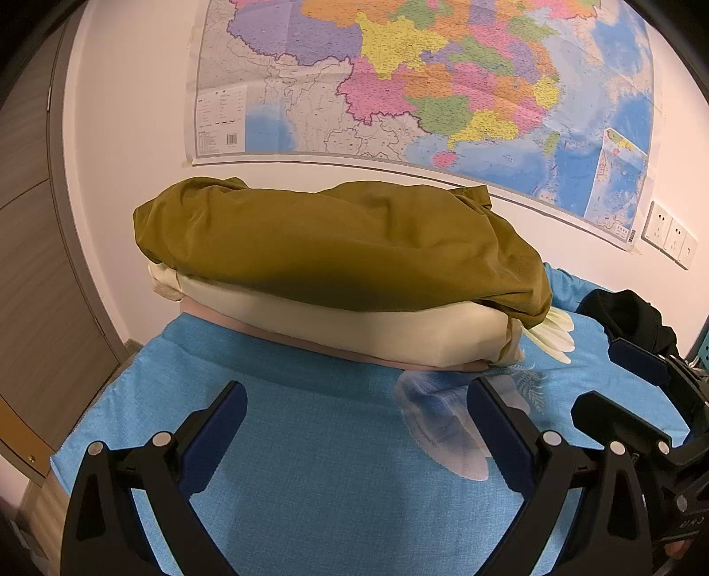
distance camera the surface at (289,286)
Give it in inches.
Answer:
7.2 in.
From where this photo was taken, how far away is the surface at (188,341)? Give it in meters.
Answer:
0.213 m.
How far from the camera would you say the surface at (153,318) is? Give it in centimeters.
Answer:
72.7 cm.
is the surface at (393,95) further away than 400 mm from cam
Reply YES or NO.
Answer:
NO.
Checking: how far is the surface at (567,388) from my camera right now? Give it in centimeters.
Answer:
20.5 cm.
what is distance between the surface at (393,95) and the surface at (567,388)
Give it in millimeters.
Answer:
407 mm.
